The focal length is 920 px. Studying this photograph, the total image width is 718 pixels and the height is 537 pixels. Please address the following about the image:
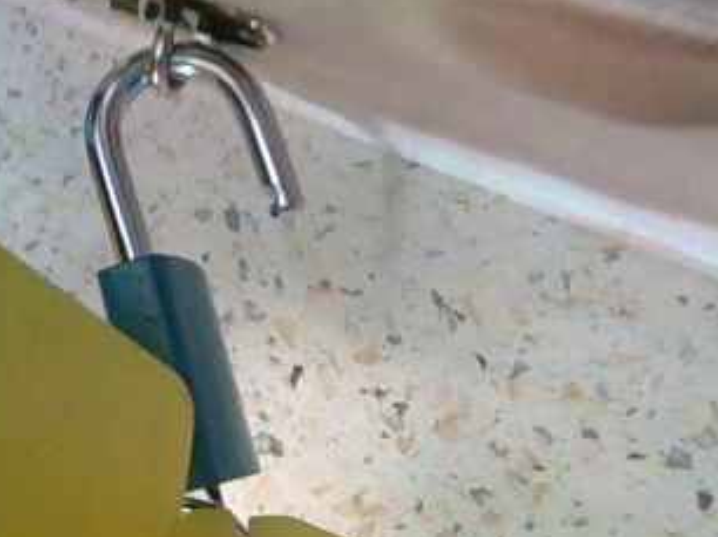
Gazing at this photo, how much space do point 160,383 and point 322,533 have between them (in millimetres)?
23

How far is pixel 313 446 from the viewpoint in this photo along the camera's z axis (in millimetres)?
145

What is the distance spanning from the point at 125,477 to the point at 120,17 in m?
0.122

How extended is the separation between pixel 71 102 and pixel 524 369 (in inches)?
3.91

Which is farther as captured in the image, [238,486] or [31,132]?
[31,132]

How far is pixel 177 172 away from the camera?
162 millimetres

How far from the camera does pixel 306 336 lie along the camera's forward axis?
5.85 inches

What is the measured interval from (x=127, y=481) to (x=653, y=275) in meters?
0.087

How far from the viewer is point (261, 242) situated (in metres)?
0.154

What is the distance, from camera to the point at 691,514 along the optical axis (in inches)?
5.00

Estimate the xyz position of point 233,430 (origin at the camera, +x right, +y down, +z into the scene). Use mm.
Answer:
(-14, 18, 101)

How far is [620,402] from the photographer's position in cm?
13.2

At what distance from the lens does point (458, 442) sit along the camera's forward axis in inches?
5.43

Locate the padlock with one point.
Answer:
(179, 355)

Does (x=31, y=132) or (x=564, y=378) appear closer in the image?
(x=564, y=378)

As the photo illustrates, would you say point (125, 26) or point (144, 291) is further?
point (125, 26)

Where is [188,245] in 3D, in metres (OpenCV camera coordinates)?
(-0.030, -0.004, 0.159)

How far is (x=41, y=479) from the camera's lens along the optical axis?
59 millimetres
